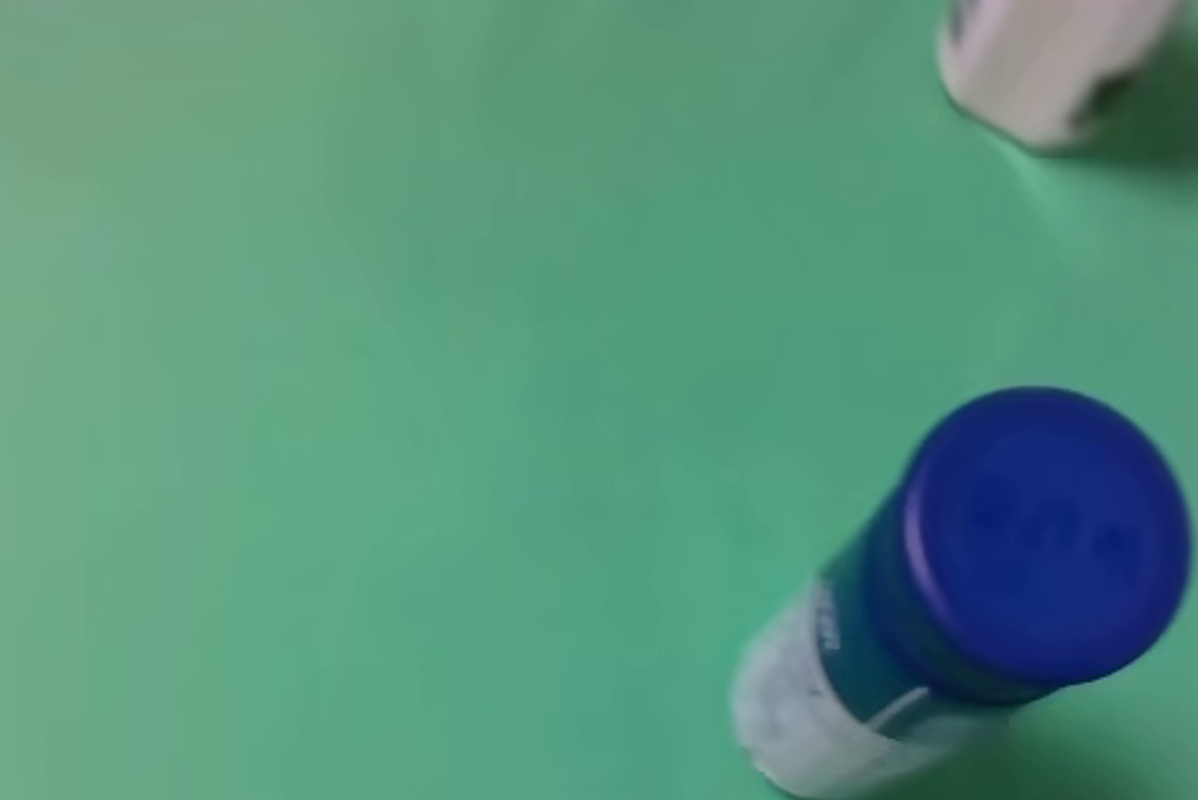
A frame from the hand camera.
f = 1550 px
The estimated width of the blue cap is 4.8 centimeters.
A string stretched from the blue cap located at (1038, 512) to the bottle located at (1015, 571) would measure 1.1 centimeters.
